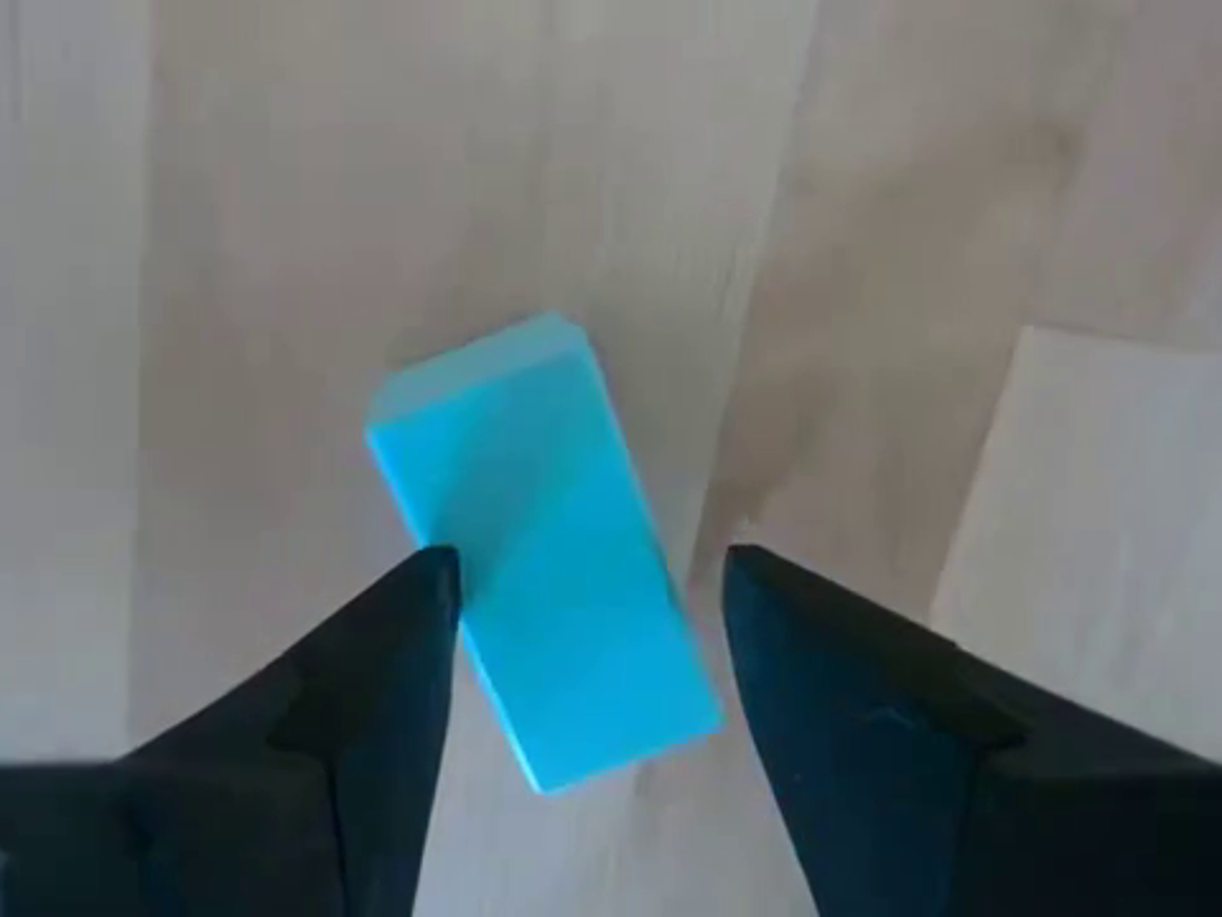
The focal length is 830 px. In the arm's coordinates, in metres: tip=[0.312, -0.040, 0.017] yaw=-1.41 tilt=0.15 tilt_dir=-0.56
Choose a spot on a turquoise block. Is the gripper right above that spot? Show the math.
Turquoise block: pixel (495, 434)
Where the gripper would land: (582, 599)
Error right in the image ≈ -0.011 m
Error up in the image ≈ 0.021 m
Image right, in the arm's axes = (cos(yaw), sin(yaw)) = (cos(-1.41), sin(-1.41)) = (0.160, -0.987)
Image up, in the arm's axes = (-sin(yaw), cos(yaw)) = (0.987, 0.160)
Move = error right * image right + error up * image up = -0.011 * (0.160, -0.987) + 0.021 * (0.987, 0.160) = (0.019, 0.014) m
New position = tip + move = (0.312, -0.040) + (0.019, 0.014) = (0.331, -0.026) m
Distance to move = sqrt(0.019^2 + 0.014^2) = 0.024 m
Lined up (within 0.02 m)? 0.024 >= 0.02, so no
